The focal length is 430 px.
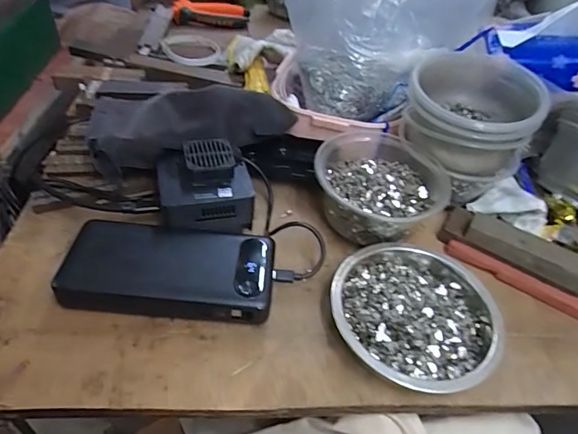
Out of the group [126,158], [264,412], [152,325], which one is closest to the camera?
[264,412]

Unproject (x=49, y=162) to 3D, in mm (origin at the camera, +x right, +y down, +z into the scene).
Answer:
(-232, -53, 414)

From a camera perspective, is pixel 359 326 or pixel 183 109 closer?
pixel 359 326

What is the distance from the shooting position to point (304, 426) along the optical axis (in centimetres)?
32.8

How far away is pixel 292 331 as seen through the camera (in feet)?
1.063

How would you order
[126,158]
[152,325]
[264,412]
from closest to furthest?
[264,412] < [152,325] < [126,158]

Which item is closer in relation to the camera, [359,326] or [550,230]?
[359,326]

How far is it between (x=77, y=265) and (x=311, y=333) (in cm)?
17.7

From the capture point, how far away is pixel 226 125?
39.4 cm

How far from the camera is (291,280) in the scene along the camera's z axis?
0.339 meters

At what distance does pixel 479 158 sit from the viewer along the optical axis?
0.386m

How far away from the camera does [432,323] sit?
30.0cm

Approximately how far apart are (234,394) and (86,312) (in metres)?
0.126

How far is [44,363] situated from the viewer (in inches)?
11.18

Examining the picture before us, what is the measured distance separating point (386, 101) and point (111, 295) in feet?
1.099

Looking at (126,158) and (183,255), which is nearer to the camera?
(183,255)

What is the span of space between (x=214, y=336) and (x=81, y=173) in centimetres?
21.7

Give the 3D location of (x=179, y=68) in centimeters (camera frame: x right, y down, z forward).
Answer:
(-14.1, -19.0, 54.9)

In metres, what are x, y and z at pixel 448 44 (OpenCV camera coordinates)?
(0.184, -0.198, 0.492)

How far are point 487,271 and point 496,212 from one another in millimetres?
58

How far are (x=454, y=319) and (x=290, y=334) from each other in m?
0.122

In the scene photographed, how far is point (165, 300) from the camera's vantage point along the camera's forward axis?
301 millimetres

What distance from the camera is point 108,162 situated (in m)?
0.367
